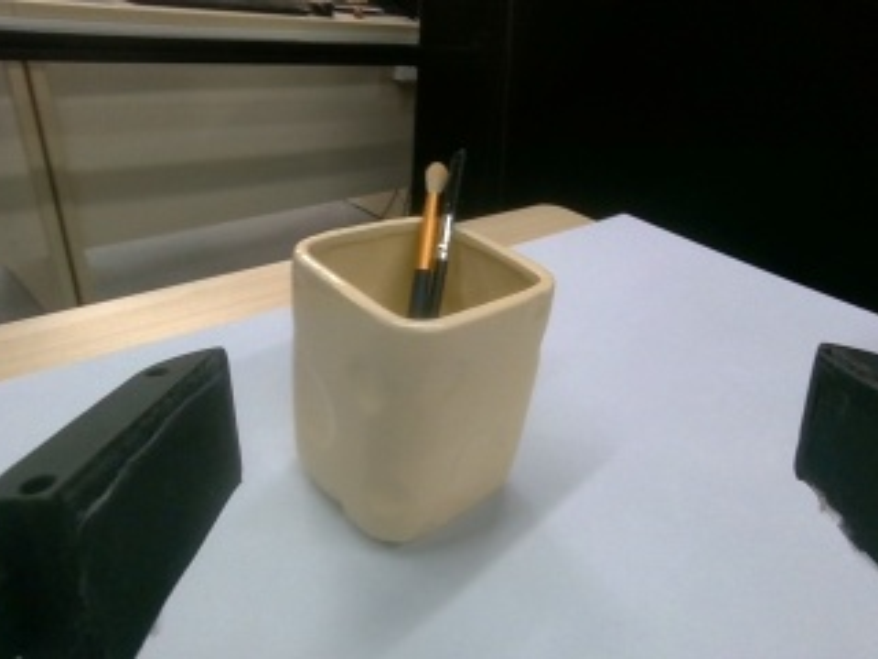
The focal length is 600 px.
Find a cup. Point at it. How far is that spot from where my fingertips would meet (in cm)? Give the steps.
Where the fingertips would meet: at (514, 364), depth ≈ 11.2 cm
Cup: at (412, 388), depth ≈ 19.7 cm
Ahead = object depth - fingertip depth = 19.7 - 11.2 = 8.5 cm
Right of the fingertips ≈ -2.5 cm
Down from the fingertips ≈ 1.3 cm
Straight-line distance = √(ahead² + right² + down²) = √(8.5² + (-2.5)² + 1.3²) = 9.0 cm
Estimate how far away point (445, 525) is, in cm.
25.8
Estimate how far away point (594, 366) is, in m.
0.385
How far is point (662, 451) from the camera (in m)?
0.322
